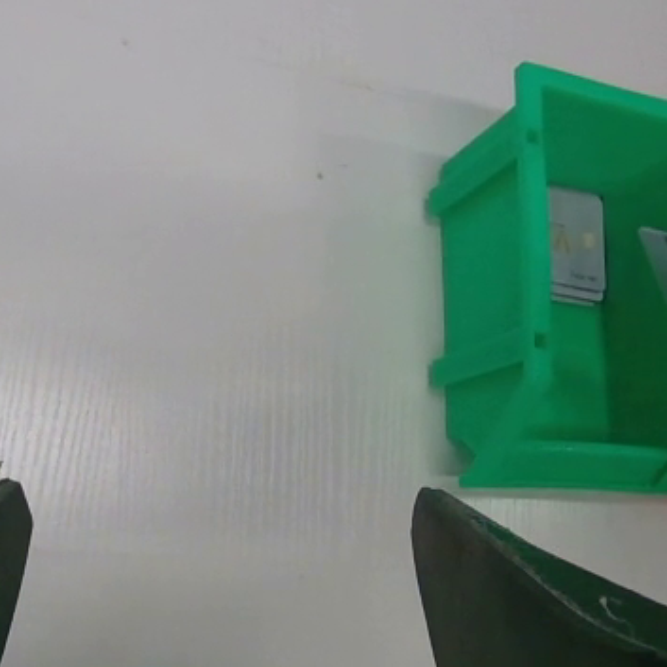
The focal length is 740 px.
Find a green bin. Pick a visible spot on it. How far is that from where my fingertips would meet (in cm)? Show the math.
Where the fingertips would meet: at (217, 495), depth ~ 15.0 cm
Green bin: at (596, 397), depth ~ 39.0 cm
Ahead = object depth - fingertip depth = 39.0 - 15.0 = 24.0 cm
Right of the fingertips ~ 19.3 cm
Down from the fingertips ~ -2.5 cm
Straight-line distance = sqrt(ahead**2 + right**2 + down**2) = sqrt(24.0**2 + 19.3**2 + (-2.5)**2) = 30.9 cm
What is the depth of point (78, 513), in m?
0.308
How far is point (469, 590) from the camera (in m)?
0.110
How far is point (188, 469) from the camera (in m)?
0.324
